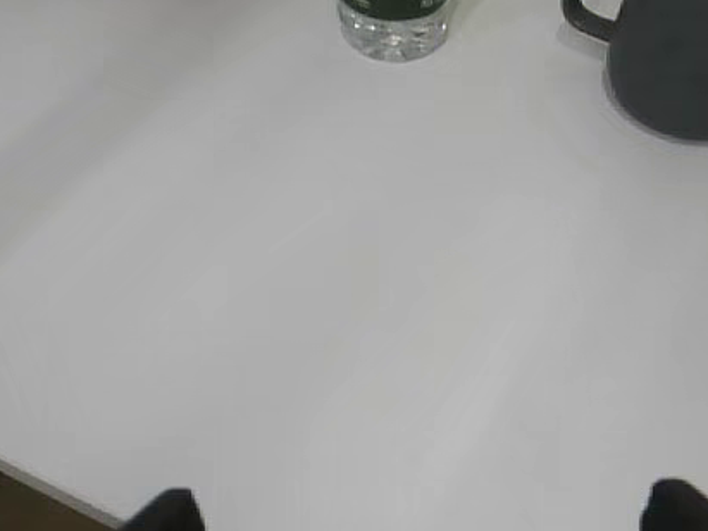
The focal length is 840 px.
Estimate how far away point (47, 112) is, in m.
0.412
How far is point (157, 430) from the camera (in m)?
0.319
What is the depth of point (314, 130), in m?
0.412
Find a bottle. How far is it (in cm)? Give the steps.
Location: (393, 24)
Edges: (341, 25), (447, 25)
Size in the image = 447 - 341 = 106 px
Real size ≈ 5.4 cm
Depth = focal length · real size / size in the image = 840 · 5.4 / 106 = 42.8 cm
